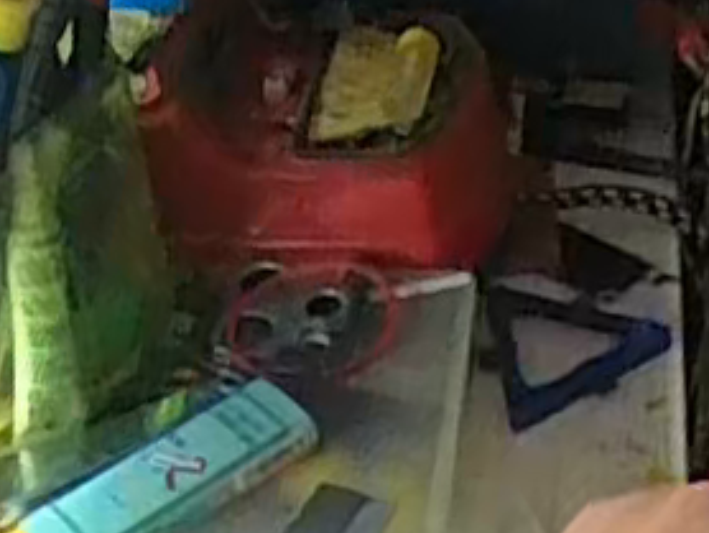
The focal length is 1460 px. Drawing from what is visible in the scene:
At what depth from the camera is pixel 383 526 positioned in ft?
1.04

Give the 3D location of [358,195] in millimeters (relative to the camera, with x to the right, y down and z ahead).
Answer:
(1, -19, 382)

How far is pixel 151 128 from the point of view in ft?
1.21

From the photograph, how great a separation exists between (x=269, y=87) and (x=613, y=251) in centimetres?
11.1

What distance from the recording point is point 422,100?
39.2cm

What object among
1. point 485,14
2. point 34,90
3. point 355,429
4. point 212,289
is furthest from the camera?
point 485,14

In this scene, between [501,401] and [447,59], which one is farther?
[447,59]

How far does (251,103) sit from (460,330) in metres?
0.09

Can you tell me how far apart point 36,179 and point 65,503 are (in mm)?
69

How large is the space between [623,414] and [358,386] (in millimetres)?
70

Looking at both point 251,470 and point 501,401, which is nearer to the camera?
point 251,470

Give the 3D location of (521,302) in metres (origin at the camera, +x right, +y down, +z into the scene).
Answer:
(0.046, 0.010, 0.405)

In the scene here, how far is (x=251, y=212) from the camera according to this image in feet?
1.25

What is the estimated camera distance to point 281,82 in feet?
1.34

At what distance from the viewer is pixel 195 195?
37.7 centimetres

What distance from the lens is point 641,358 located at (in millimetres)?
386

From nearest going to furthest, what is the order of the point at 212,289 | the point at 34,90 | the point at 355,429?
the point at 34,90, the point at 355,429, the point at 212,289

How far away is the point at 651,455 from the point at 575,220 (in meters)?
0.09

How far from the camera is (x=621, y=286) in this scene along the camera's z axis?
0.41 metres

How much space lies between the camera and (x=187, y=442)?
1.069 ft

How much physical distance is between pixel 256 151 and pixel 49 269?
0.272 ft

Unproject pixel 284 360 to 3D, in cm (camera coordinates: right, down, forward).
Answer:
(-1.7, 2.3, 35.5)
